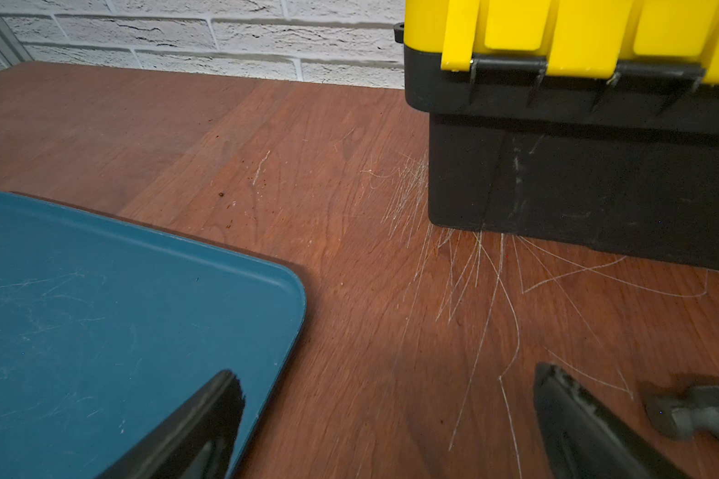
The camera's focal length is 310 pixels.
Tell me the end-effector-frame translation to the hammer seen at column 715, row 409. Report lengths in m. A rough figure will do.
right by 0.14; down by 0.05; forward by 0.02

Euclidean distance, fingertips → the blue tray seen at column 111, row 310 in m? A rough figure will do.
0.22

